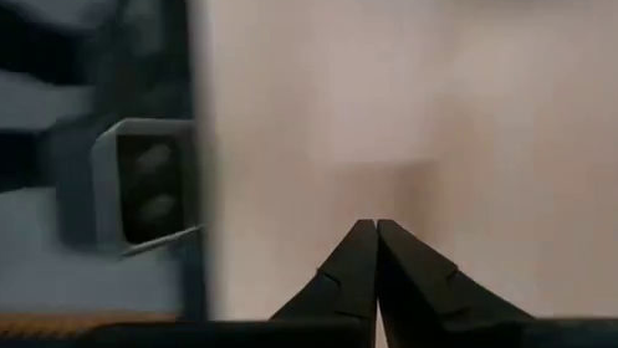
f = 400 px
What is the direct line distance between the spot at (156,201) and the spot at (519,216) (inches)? 5.5 in
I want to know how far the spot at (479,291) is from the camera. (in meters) 0.066 m
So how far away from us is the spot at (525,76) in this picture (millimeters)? 140 mm
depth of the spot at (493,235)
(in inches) 5.9 in
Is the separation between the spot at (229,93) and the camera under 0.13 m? no
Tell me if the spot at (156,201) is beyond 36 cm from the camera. no
